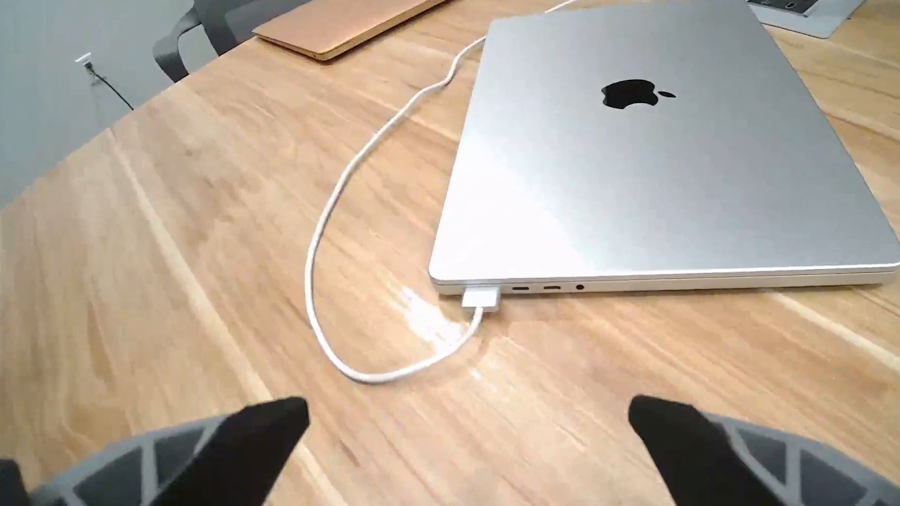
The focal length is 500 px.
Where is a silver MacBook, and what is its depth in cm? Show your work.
Position in the image: (647, 146)
Edge pixels: (457, 150), (838, 139)
Size in pixels = √((838 - 457)² + (150 - 139)²) = 381 px
Real size ≈ 21.9 cm
Distance = focal length · real size / size in pixels = 500 · 21.9 / 381 = 28.7 cm
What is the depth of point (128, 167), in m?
0.444
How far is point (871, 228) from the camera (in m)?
0.212
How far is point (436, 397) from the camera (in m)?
0.220
